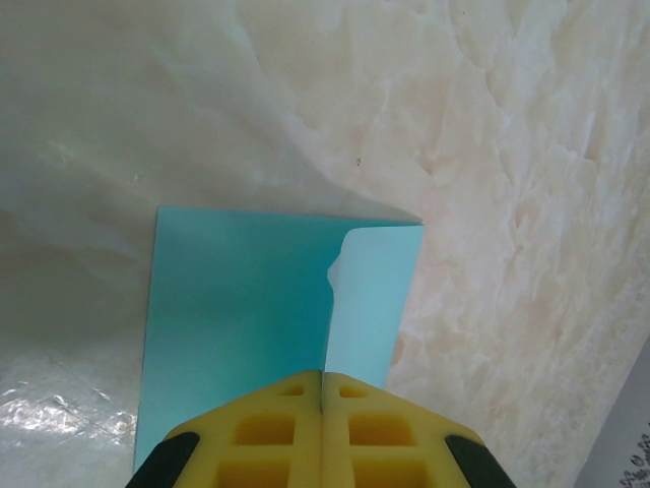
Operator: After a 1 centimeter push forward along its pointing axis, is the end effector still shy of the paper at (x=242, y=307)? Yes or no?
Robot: Yes
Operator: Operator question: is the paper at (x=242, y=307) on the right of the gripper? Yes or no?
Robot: No
